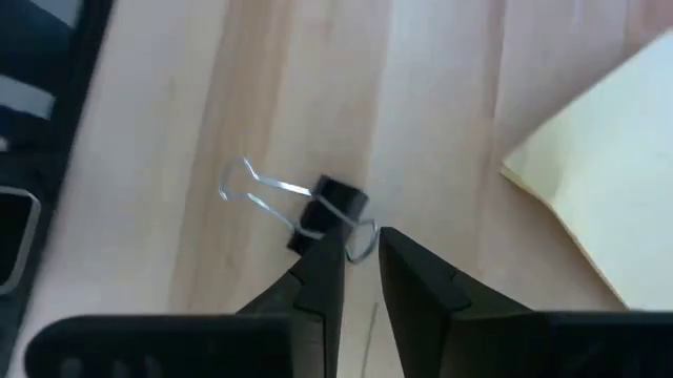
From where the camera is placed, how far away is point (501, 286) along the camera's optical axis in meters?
0.125

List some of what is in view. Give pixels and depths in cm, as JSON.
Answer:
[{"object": "black binder clip", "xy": [327, 210], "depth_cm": 13.7}]

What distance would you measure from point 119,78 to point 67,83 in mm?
27

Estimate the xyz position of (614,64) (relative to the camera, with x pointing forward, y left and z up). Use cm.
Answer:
(12.9, -10.7, 4.8)

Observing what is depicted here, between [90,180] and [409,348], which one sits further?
[90,180]

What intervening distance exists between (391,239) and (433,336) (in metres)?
0.033

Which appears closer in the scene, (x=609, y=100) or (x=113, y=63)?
(x=609, y=100)

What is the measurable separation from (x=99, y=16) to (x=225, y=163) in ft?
0.350

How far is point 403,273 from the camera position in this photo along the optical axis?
3.24 inches

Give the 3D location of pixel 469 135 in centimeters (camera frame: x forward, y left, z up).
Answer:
(13.4, -5.3, 2.1)

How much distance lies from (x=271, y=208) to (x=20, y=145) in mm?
128

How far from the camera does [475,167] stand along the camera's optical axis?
0.132 m

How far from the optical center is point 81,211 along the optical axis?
0.521 feet

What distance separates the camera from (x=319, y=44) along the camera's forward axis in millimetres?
151

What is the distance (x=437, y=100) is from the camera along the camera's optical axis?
0.138m

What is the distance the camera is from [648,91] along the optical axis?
0.121 meters

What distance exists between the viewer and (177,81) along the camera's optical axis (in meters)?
0.160

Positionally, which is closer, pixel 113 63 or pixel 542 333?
pixel 542 333
